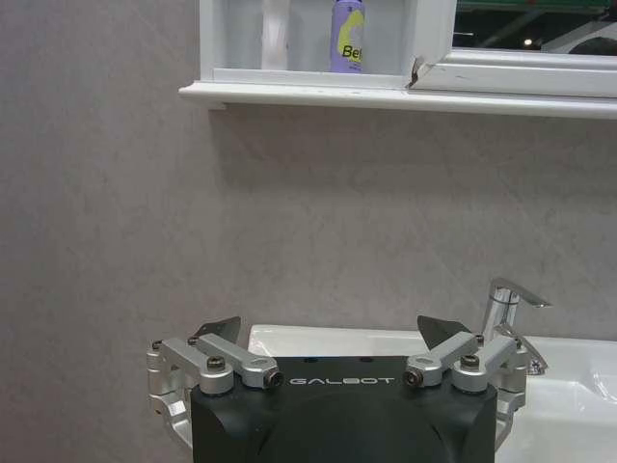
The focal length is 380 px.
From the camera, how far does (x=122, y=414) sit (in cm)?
72.1

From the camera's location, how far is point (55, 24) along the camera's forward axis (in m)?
0.578

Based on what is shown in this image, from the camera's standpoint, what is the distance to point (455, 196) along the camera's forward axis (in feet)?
2.019

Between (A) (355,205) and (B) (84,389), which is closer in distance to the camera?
(A) (355,205)

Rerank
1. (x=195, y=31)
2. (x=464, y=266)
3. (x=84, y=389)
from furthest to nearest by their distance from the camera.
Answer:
1. (x=84, y=389)
2. (x=464, y=266)
3. (x=195, y=31)

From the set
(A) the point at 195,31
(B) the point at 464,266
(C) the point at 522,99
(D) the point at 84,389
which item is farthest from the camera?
(D) the point at 84,389

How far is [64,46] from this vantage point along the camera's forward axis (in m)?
0.584

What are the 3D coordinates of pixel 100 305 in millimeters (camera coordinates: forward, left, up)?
(673, 377, -126)

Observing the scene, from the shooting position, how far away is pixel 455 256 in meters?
0.636

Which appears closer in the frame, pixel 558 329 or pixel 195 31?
pixel 195 31

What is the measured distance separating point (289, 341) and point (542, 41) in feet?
1.912

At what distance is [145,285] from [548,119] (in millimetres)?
722

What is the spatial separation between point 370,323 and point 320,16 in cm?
50.3

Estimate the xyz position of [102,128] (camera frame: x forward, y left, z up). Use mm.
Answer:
(609, 337, 173)

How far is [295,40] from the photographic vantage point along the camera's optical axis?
57.4 centimetres

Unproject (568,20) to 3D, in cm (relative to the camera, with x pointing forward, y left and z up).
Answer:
(49.9, -34.4, 28.6)

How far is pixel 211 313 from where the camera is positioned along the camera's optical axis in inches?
26.41

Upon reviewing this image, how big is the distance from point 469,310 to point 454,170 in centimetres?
24.5

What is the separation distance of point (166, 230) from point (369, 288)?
36.2cm

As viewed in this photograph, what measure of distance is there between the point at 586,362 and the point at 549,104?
0.450 m

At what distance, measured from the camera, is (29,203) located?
0.637 metres

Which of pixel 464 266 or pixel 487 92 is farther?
pixel 464 266

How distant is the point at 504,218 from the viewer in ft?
2.039
